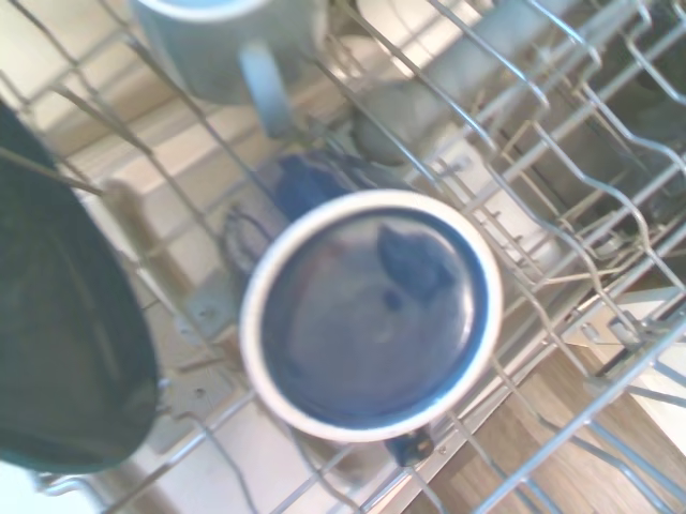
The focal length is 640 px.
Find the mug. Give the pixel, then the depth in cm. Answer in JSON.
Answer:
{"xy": [372, 312], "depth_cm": 20.4}

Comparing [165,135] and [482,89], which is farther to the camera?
[165,135]

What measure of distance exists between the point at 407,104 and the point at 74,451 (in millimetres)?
213

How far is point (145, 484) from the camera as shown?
11.13 inches

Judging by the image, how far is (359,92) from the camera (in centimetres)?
32.3

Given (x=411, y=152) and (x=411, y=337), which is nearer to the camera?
(x=411, y=337)

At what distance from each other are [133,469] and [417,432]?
1.160 feet

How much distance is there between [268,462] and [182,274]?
0.587 feet

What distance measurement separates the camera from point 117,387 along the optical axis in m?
0.237

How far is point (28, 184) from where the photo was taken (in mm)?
274

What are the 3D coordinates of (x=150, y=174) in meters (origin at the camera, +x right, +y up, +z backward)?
(-0.180, 0.077, -0.576)

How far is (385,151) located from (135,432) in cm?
17.5

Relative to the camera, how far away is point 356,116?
1.060ft

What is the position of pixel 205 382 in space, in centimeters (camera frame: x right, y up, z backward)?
(-12.3, -10.2, -53.8)

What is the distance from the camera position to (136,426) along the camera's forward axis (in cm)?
22.6

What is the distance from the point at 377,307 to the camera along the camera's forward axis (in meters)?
0.204

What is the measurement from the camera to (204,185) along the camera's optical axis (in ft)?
1.897

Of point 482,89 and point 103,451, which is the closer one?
point 103,451
